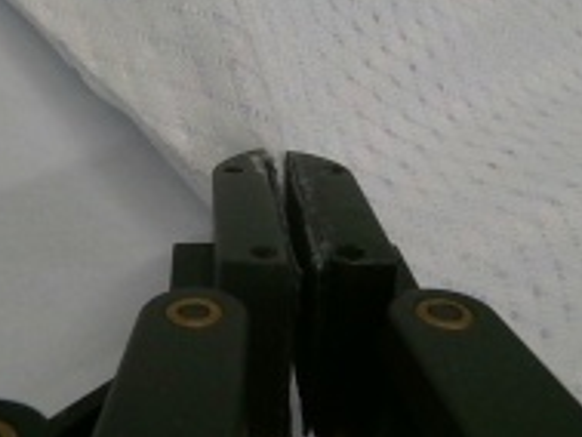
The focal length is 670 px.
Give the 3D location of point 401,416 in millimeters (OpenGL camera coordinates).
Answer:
(12, -22, -77)

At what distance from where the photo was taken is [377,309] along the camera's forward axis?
8.3cm

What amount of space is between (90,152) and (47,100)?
0.60 inches

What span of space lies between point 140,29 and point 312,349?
71 millimetres

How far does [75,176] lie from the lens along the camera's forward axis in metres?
0.117

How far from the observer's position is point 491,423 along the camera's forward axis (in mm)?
60

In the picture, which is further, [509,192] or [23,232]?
[509,192]

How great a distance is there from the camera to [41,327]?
10.7 cm

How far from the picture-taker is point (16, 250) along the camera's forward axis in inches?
4.30

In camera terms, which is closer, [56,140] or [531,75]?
[56,140]

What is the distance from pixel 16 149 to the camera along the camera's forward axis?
0.375 feet

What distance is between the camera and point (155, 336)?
0.224 ft

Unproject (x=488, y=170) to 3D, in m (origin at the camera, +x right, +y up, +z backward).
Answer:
(0.043, 0.011, -0.154)

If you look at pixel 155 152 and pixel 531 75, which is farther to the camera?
pixel 531 75

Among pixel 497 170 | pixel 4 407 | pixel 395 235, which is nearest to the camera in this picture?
pixel 4 407

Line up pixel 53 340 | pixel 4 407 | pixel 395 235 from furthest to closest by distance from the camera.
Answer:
pixel 395 235
pixel 53 340
pixel 4 407

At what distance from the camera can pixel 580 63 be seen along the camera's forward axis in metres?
0.181

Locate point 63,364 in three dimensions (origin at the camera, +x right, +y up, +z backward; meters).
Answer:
(-0.038, -0.024, -0.107)

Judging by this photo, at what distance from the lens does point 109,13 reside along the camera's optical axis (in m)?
0.120

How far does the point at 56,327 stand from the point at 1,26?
5.6cm

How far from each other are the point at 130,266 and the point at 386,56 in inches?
3.06

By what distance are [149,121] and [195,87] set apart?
1.2 cm
